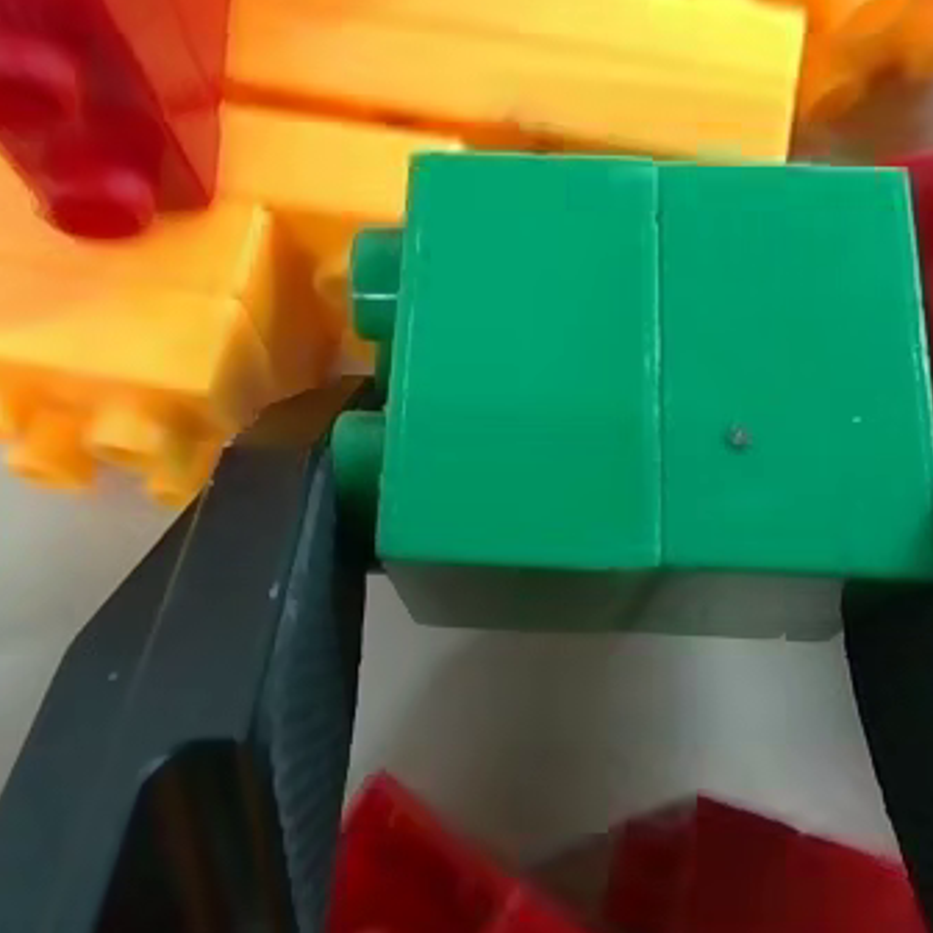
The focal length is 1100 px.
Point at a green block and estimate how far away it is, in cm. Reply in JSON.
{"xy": [801, 434], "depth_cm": 7.8}
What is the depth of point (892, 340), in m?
0.082
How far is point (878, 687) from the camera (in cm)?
8.5
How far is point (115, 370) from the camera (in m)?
0.089
